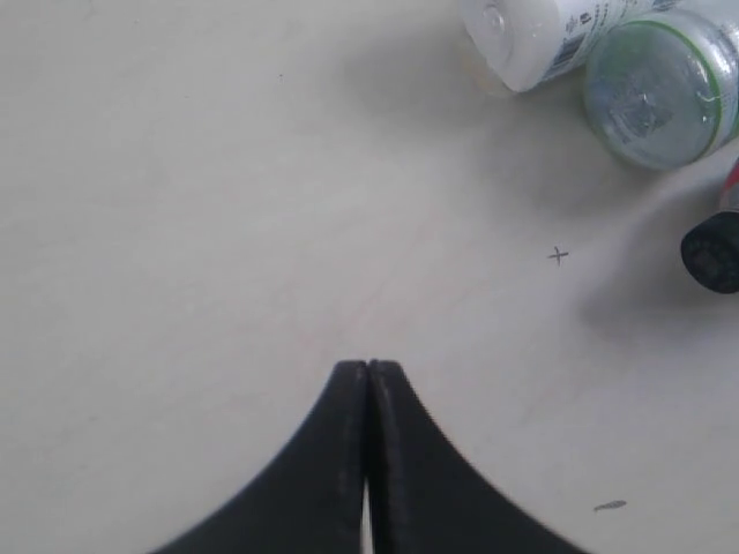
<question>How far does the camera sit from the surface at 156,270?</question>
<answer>9.6 inches</answer>
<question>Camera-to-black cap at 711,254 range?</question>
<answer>9.0 inches</answer>
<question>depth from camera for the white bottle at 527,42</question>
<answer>10.0 inches</answer>
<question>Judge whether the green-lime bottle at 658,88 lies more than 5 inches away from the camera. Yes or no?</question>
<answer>yes</answer>
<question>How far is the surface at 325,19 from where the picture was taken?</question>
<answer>11.8 inches</answer>
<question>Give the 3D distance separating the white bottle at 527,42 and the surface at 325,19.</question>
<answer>4.2 inches</answer>
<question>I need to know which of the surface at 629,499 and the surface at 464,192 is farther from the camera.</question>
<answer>the surface at 464,192</answer>
